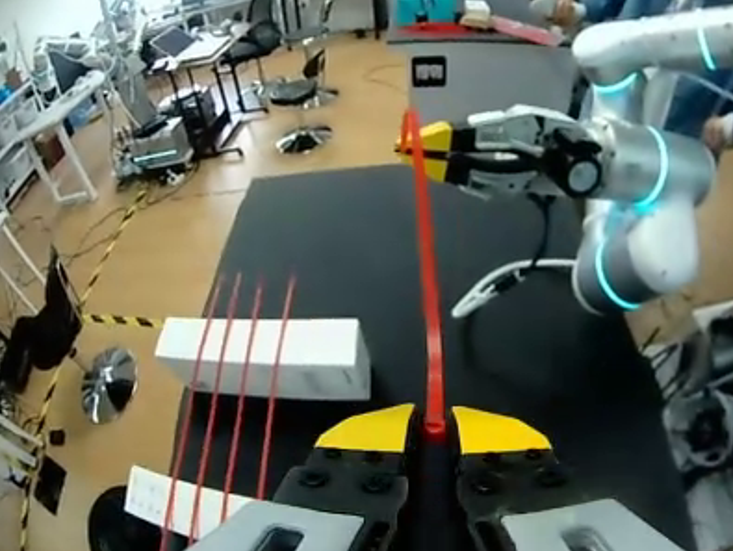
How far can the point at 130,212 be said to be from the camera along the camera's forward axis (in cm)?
229.8

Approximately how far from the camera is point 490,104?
166.2 cm

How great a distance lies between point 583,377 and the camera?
0.475 m

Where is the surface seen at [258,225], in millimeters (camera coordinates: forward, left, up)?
(776, 221, 97)

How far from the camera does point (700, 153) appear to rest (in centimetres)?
32.9

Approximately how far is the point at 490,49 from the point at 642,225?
1.462 metres

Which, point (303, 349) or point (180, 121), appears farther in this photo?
point (180, 121)

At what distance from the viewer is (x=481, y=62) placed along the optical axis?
1.505m

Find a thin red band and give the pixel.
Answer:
[425,264]

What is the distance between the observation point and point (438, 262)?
0.651m

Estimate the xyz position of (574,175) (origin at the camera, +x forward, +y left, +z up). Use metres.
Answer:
(0.311, -0.186, 0.090)

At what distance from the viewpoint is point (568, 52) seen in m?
1.388

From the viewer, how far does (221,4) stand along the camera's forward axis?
3.777 m

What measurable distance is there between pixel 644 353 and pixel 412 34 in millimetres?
1628

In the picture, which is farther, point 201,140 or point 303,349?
point 201,140

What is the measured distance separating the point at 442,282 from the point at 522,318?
140 millimetres

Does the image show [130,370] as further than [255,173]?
No

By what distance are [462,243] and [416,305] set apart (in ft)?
0.497
